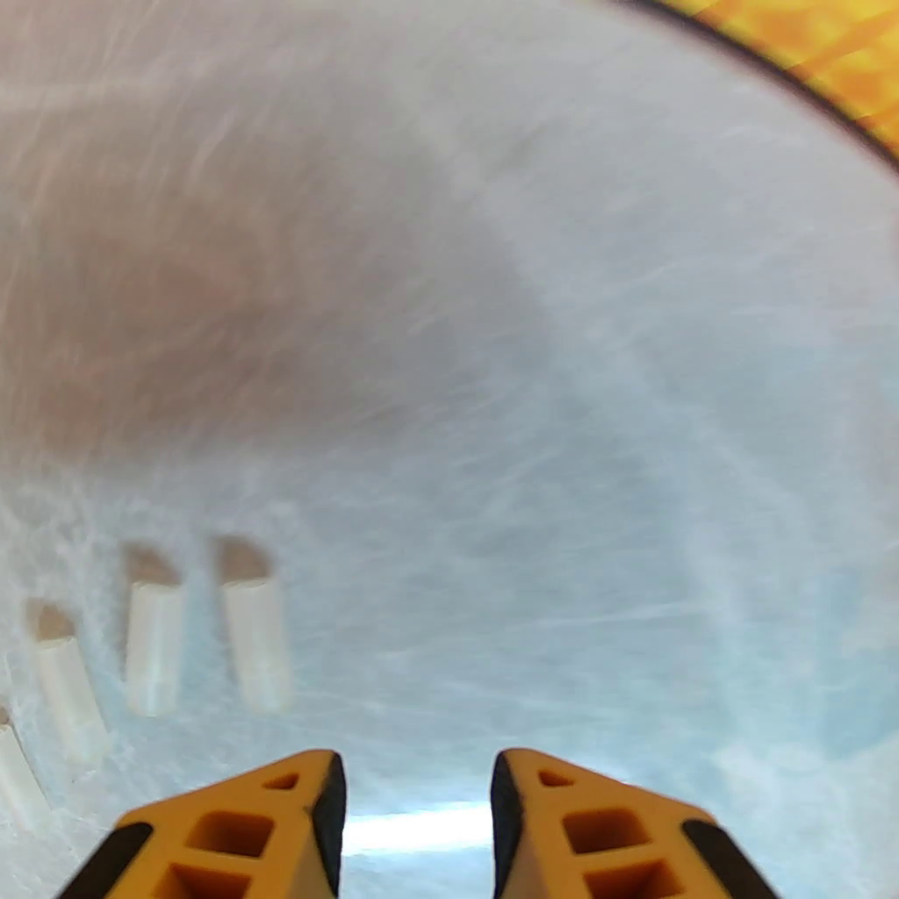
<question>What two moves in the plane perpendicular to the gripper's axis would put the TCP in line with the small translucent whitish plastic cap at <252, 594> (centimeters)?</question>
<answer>3.4 centimeters left, 2.1 centimeters down</answer>
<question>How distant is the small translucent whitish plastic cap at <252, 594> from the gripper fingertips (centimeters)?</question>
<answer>7.8 centimeters</answer>
